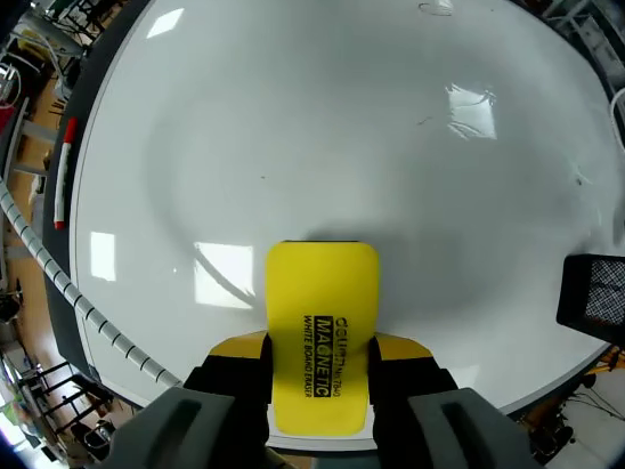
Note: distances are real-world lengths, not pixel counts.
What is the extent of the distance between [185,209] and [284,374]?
4.99 inches

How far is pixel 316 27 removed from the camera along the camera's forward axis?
15.0 cm

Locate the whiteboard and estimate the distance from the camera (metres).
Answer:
(224, 274), 0.152 metres

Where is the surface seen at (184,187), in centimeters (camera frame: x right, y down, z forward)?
(-9.3, -3.3, 15.4)

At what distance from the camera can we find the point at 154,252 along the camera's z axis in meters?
0.155

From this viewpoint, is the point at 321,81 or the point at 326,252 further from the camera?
the point at 321,81

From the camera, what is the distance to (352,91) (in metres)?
0.148

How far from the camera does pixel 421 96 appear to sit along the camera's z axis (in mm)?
146

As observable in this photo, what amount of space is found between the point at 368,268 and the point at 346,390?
2.25 inches

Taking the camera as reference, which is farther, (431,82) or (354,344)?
(431,82)

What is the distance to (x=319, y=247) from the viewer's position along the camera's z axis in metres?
0.095

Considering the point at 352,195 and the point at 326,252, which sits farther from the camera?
the point at 352,195

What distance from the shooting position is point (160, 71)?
0.518ft

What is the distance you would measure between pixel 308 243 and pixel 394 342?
0.053 metres

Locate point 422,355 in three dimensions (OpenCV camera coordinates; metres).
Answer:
(0.039, 0.044, 0.072)

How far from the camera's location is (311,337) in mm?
92

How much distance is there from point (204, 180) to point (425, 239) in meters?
0.155

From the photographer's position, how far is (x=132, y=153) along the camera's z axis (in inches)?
6.20
